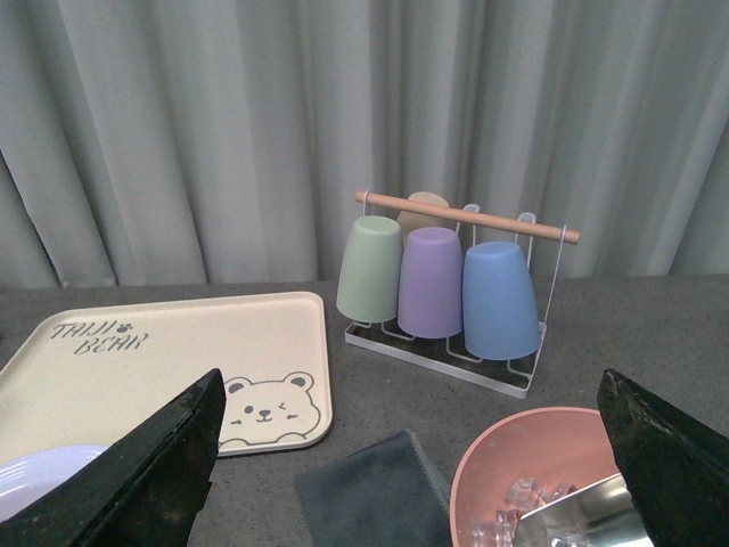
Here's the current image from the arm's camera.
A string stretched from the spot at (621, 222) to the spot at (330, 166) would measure 17.9 inches.
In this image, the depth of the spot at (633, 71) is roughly 22.4 inches.
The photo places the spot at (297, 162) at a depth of 25.1 inches.
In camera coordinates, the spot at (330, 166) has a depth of 25.8 inches.
